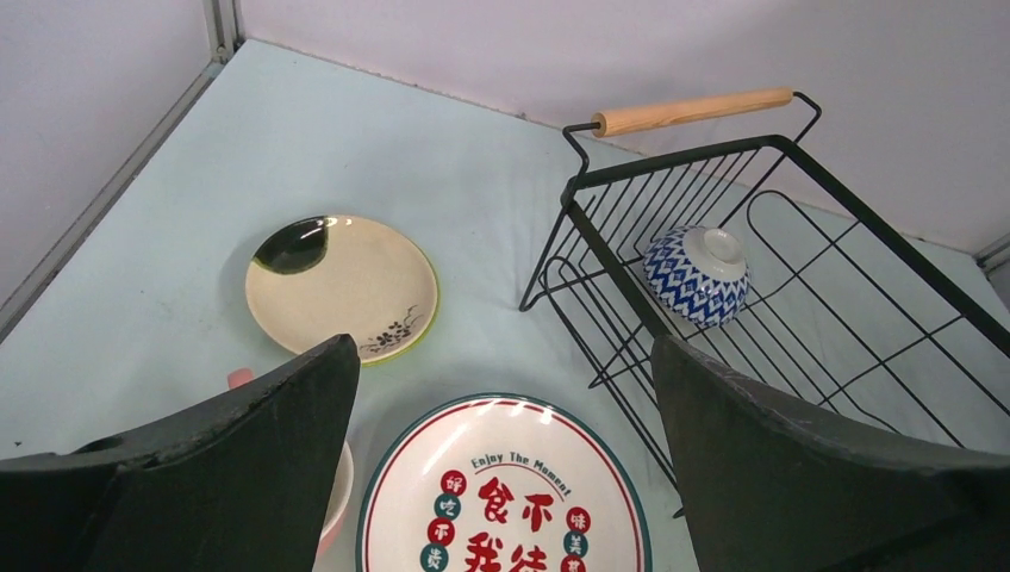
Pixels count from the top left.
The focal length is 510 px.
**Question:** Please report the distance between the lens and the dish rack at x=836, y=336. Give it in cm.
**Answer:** 59.1cm.

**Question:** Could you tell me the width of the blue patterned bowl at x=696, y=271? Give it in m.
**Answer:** 0.104m.

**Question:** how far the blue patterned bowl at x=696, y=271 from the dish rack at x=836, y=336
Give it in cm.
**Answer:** 23.4cm.

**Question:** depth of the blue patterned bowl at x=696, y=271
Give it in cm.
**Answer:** 49.4cm.

